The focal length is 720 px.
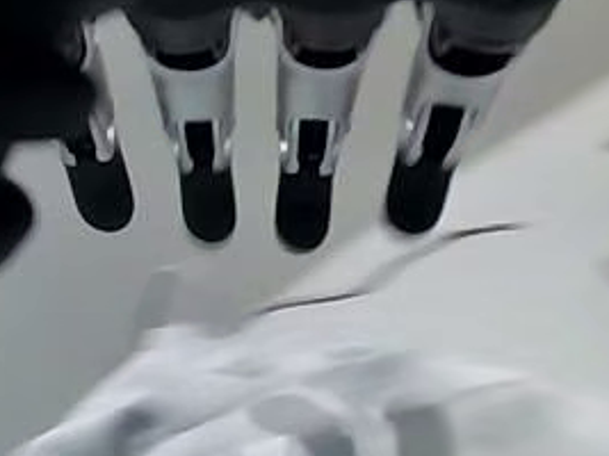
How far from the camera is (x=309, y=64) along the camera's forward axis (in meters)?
0.154

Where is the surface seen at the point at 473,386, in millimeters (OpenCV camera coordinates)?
(40, 37, 171)

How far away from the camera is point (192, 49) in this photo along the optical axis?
0.480 ft

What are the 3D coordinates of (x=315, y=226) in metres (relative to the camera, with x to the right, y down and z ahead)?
(0.003, 0.000, 0.186)

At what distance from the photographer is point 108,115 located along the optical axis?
6.17 inches

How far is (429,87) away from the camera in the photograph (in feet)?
0.447

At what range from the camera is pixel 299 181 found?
6.97 inches

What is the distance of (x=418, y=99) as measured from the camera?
0.467 feet

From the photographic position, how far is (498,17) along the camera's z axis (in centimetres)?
9.6

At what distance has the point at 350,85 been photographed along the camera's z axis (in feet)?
0.510

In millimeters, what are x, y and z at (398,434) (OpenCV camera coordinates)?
(21, 46, 158)

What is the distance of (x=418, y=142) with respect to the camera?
5.87 inches
